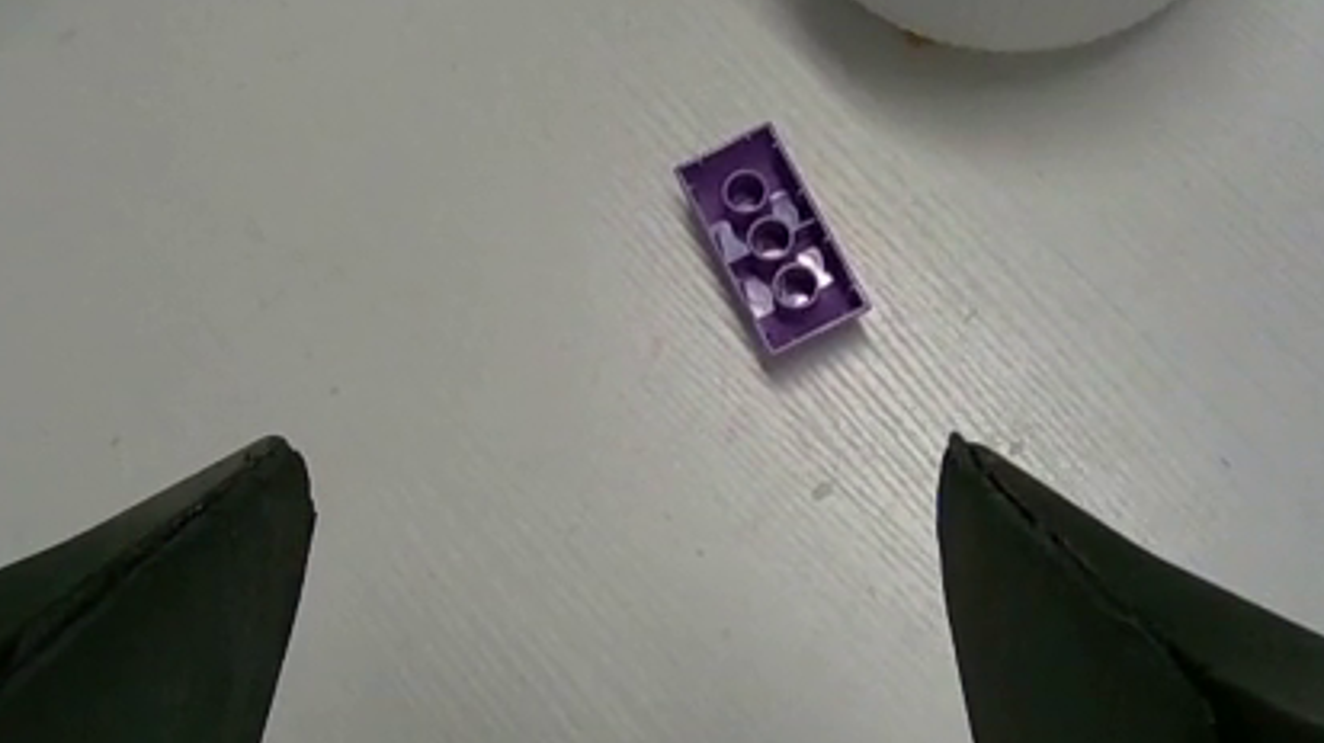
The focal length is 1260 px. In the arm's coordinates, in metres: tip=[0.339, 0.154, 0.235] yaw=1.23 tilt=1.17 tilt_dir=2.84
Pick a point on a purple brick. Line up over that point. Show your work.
Purple brick: at (790, 280)
Where the gripper would land: (725, 606)
Gap right in the image ≈ 0.019 m
Gap up in the image ≈ 0.092 m
Image right, in the arm's axes = (cos(yaw), sin(yaw)) = (cos(1.23), sin(1.23)) = (0.334, 0.942)
Image up, in the arm's axes = (-sin(yaw), cos(yaw)) = (-0.942, 0.334)
Move = gap right × image right + gap up × image up = 0.019 × (0.334, 0.942) + 0.092 × (-0.942, 0.334) = (-0.080, 0.049) m
Target = tip + move = (0.339, 0.154) + (-0.080, 0.049) = (0.259, 0.203) m
Length of the move = √((-0.080)² + 0.049²) = 0.094 m
Lined up before moving (within 0.02 m)? 0.094 ≥ 0.02, so no
